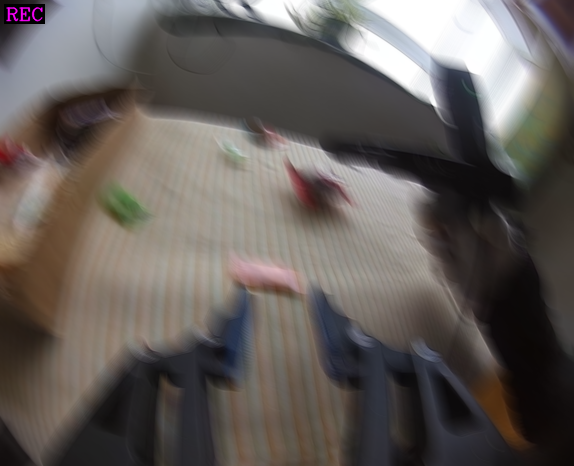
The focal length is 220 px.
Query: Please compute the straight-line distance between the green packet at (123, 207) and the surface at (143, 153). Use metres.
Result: 0.085
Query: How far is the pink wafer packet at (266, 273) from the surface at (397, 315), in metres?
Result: 0.134
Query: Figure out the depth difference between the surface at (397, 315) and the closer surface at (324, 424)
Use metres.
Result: 0.078
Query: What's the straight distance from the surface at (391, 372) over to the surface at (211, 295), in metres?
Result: 0.115
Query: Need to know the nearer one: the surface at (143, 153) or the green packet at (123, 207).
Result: green packet at (123, 207)
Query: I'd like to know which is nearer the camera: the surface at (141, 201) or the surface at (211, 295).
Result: surface at (211, 295)
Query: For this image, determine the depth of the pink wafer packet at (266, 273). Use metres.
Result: 0.160
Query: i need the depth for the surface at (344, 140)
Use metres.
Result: 0.163
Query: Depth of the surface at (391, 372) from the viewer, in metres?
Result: 0.063
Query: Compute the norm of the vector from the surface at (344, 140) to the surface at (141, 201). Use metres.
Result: 0.178
